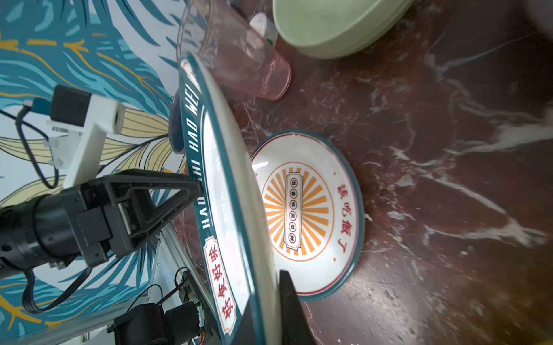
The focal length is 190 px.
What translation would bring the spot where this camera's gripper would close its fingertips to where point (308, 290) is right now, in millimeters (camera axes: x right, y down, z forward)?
(45, 84, 135)

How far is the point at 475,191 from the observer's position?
15.3cm

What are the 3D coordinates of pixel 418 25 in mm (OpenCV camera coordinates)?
(141, -128, 186)

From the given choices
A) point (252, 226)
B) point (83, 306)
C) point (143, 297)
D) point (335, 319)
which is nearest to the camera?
point (252, 226)

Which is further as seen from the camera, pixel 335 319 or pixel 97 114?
pixel 335 319

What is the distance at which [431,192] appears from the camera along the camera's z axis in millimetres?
172

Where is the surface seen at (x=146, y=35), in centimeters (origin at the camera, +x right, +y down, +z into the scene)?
(-29.6, -29.6, 46.0)

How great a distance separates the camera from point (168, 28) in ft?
1.586

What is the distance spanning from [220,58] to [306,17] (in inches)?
4.83

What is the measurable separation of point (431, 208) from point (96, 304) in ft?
2.790

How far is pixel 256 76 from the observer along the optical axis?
25.4cm

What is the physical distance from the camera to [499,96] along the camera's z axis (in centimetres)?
14.7

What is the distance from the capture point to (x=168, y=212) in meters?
0.199

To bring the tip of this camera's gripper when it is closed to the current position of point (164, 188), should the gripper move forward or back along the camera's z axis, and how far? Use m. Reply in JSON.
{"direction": "forward", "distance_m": 0.099}

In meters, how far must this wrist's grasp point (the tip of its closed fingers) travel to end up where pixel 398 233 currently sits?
0.155

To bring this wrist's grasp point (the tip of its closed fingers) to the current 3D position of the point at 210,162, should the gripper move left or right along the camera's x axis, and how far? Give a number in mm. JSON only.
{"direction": "left", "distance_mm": 48}

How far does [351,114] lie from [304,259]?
0.582 feet

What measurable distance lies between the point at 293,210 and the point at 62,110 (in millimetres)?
256

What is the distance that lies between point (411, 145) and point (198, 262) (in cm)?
46.5

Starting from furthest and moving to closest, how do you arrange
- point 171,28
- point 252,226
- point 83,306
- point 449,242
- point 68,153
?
point 83,306 → point 171,28 → point 68,153 → point 449,242 → point 252,226

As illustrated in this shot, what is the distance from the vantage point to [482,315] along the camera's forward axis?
0.480ft

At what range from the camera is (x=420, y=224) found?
17.6cm

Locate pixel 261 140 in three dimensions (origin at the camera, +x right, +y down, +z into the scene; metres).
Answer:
(-0.016, -0.045, 0.331)

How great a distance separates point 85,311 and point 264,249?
815mm

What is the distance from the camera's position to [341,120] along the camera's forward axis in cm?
23.4

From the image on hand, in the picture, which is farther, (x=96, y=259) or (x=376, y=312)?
(x=376, y=312)

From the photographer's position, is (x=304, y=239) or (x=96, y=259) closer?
(x=96, y=259)
